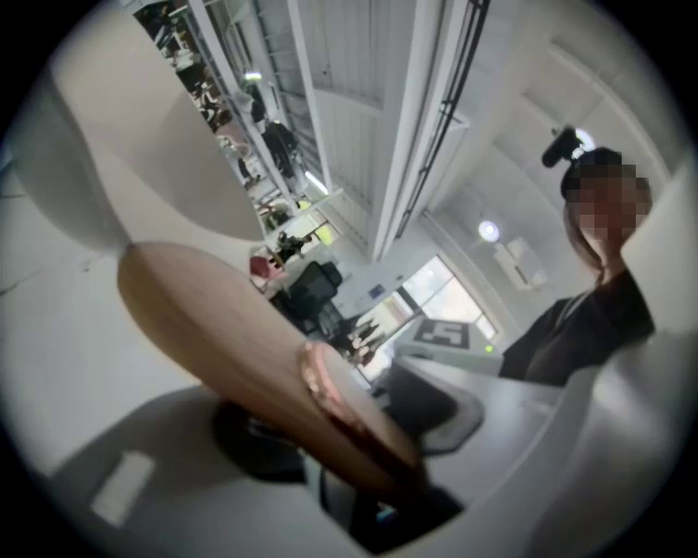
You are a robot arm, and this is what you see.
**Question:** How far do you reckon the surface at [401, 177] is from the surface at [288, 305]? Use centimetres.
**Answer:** Estimated: 214.0 cm.

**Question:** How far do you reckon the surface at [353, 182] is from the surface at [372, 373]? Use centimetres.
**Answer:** Estimated: 470.4 cm.

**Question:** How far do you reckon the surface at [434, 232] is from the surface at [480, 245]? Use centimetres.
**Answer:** Estimated: 156.5 cm.

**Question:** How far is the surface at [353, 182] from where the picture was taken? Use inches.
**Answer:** 119.8 in or so.

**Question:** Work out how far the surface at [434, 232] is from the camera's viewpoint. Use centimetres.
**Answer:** The surface at [434, 232] sits about 493.4 cm away.

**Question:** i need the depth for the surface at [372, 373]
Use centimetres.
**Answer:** It's 410.4 cm away.

